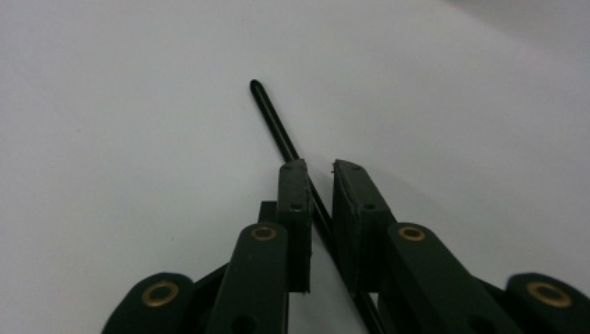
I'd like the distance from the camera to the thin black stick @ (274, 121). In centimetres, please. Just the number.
12.1
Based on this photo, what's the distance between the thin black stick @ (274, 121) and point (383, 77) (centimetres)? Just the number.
5.1
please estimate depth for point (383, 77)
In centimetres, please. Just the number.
13.0
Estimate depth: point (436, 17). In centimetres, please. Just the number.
14.1
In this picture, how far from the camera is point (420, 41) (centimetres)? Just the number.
13.6
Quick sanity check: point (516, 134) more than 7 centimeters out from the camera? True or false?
True.
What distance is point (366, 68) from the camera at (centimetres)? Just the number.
13.1
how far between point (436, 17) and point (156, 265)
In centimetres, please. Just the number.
15.9
